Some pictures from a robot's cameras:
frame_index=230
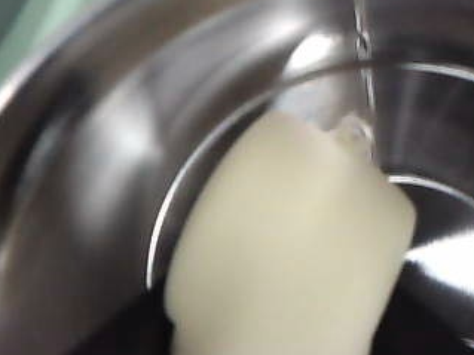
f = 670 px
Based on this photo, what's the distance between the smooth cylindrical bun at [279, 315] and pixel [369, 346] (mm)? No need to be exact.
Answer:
14 millimeters
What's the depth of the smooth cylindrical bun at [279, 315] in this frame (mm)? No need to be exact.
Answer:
93 millimeters
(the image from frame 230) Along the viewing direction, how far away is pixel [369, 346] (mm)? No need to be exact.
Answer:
96 millimeters
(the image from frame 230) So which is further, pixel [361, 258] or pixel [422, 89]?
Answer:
pixel [422, 89]
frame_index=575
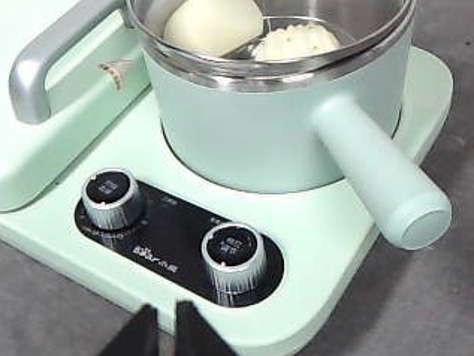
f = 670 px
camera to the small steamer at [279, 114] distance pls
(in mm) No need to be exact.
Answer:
352 millimeters
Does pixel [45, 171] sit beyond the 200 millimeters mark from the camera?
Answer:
yes
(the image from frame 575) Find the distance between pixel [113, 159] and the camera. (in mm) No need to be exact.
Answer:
430 millimeters
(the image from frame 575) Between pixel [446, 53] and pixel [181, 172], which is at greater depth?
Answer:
pixel [446, 53]
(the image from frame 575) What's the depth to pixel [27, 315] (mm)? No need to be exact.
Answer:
419 millimeters
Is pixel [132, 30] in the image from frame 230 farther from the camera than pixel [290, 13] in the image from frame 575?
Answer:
no
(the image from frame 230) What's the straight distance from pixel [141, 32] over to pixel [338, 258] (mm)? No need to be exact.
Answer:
46 millimeters
